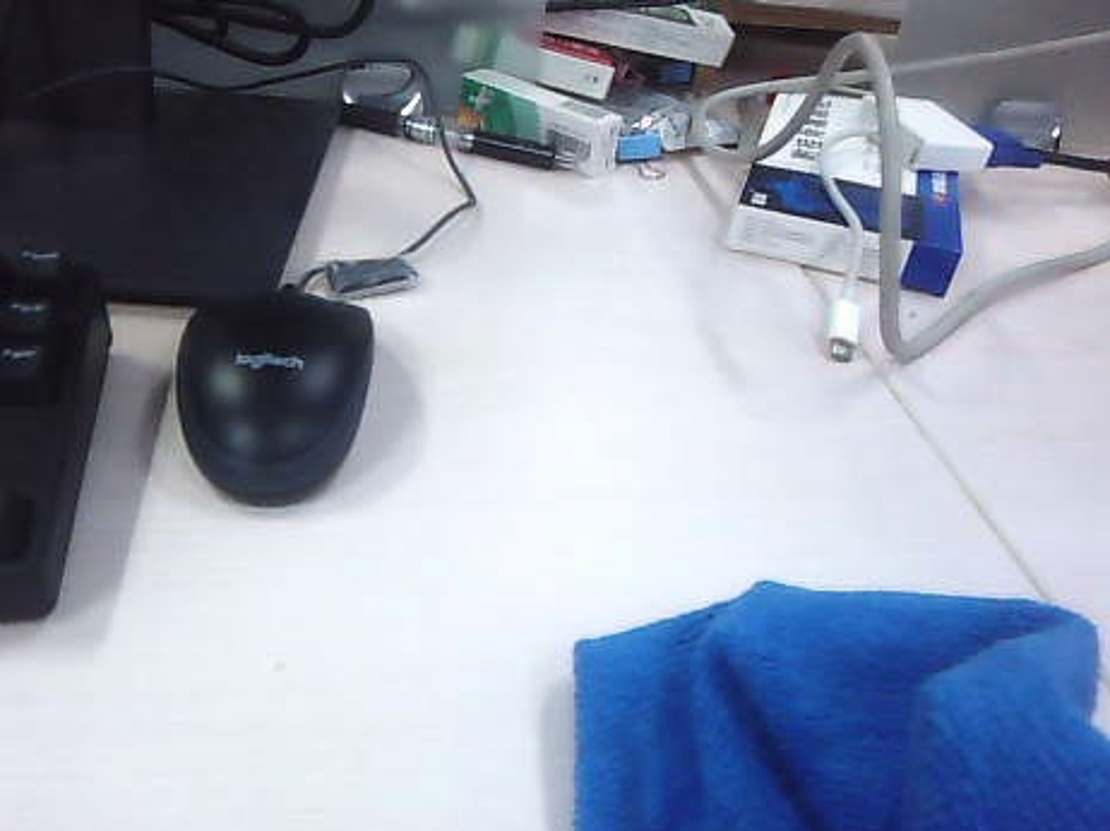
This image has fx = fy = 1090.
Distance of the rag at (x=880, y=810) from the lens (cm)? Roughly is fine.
roughly 22 centimeters
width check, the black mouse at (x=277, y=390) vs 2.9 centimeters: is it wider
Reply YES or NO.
YES
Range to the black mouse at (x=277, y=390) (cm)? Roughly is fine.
roughly 32 centimeters
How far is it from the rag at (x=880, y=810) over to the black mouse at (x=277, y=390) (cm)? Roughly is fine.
roughly 19 centimeters
